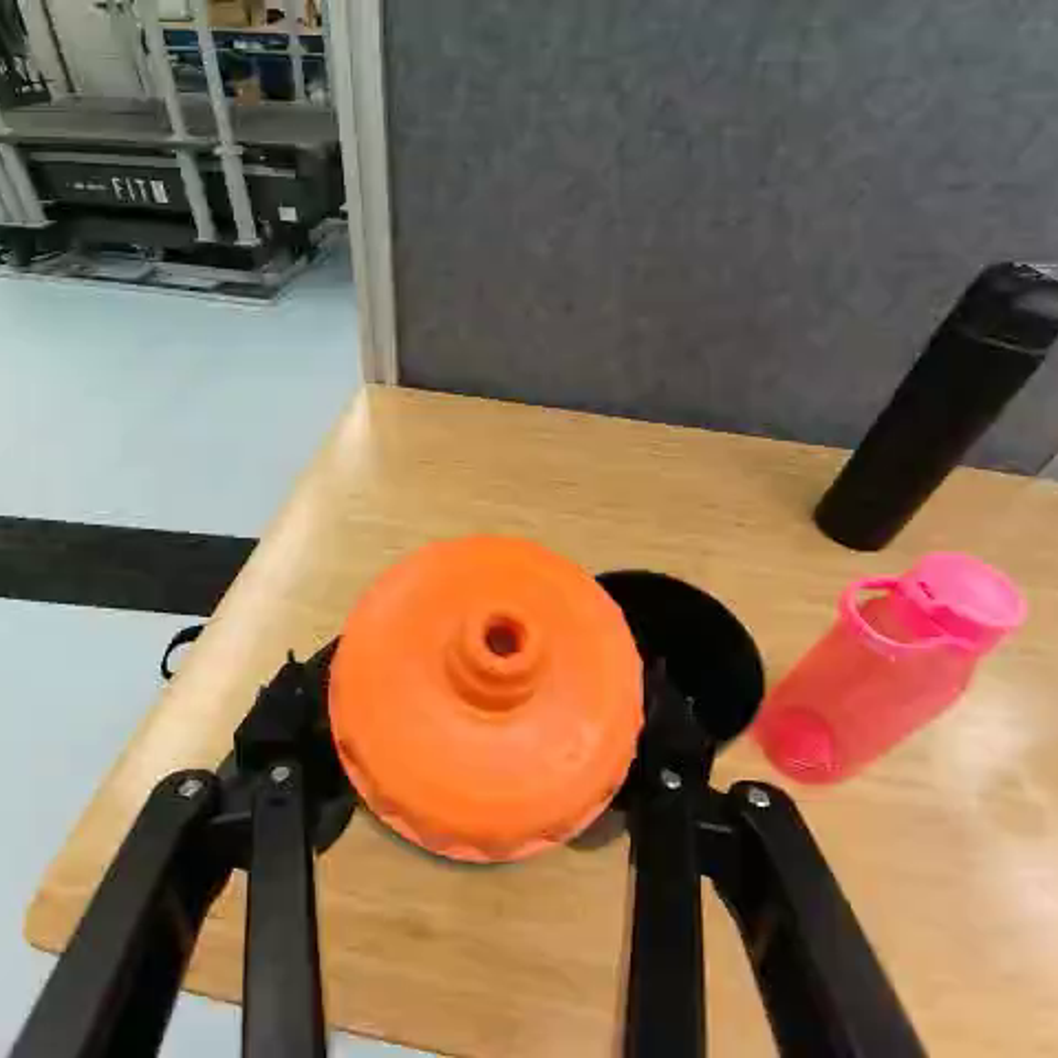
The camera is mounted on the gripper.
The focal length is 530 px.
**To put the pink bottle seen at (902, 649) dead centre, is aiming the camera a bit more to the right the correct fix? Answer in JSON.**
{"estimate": "yes"}

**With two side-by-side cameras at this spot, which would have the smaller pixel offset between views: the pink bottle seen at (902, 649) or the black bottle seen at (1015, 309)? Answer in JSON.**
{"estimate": "the black bottle"}

